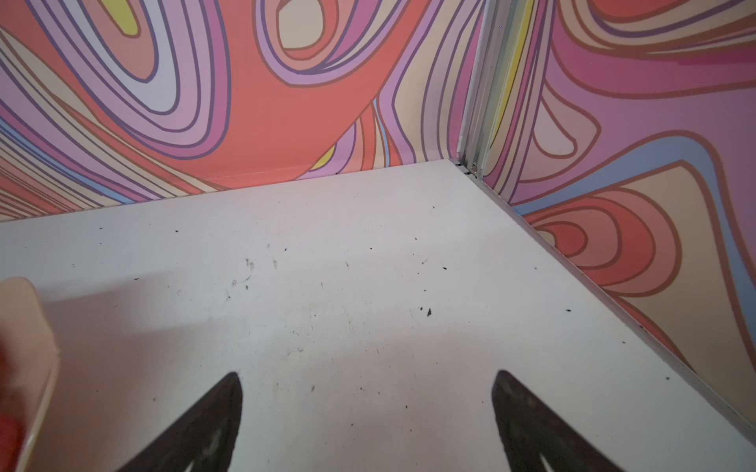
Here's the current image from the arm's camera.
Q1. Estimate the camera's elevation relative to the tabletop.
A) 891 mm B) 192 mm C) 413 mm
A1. B

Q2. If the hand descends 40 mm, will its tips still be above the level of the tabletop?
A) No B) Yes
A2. B

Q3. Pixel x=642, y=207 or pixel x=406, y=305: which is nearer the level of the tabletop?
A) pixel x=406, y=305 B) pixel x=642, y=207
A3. A

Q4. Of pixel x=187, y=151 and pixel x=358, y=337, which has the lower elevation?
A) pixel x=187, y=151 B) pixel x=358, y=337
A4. B

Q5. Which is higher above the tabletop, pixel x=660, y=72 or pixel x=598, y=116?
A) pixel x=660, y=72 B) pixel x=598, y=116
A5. A

